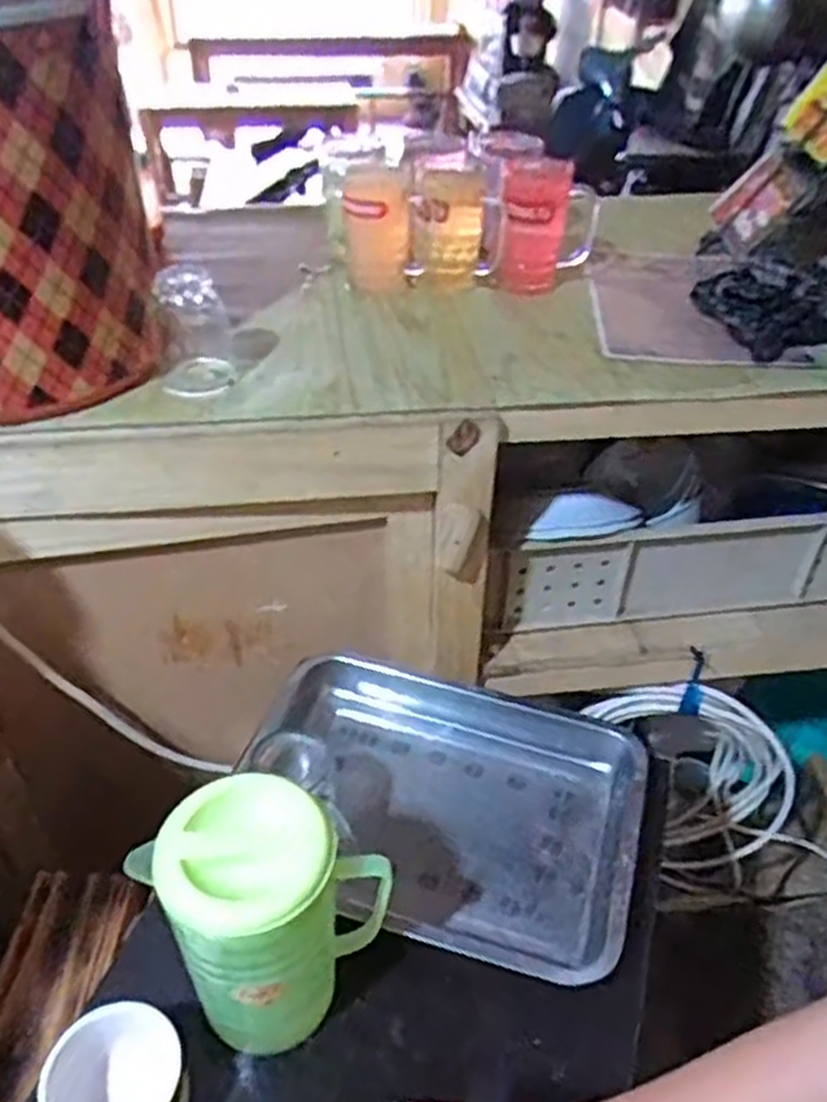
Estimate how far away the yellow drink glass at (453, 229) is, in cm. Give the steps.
Edge pixels: (450, 153), (449, 289)
True span: about 15.0 cm
Span in pixels = sqrt((450 - 449)^2 + (289 - 153)^2) = 136 px
Focal length: about 850 px
Depth = focal length * true span / span in pixels = 850 * 15.0 / 136 = 93.8 cm
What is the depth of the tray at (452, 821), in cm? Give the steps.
Edge pixels: (249, 758), (636, 866)
True span: about 35.8 cm
Span in pixels = sqrt((636 - 249)^2 + (866 - 758)^2) = 402 px
Depth = focal length * true span / span in pixels = 850 * 35.8 / 402 = 75.7 cm
